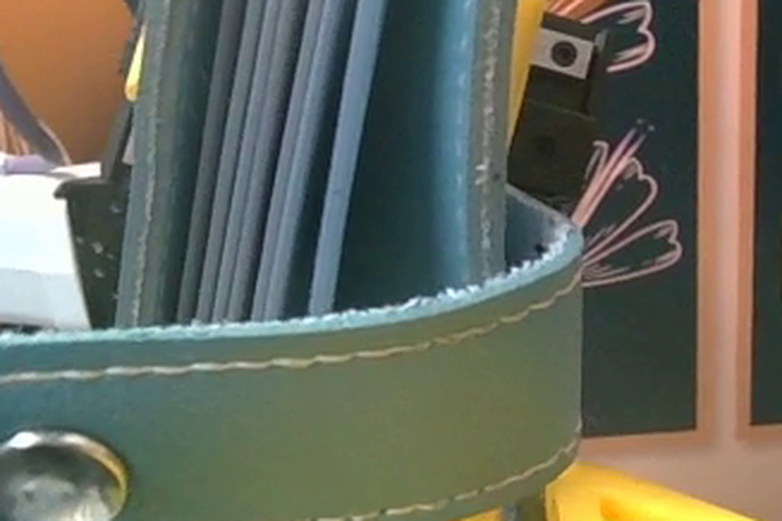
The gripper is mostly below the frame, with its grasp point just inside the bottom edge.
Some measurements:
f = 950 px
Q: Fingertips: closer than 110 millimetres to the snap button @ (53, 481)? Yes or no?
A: Yes.
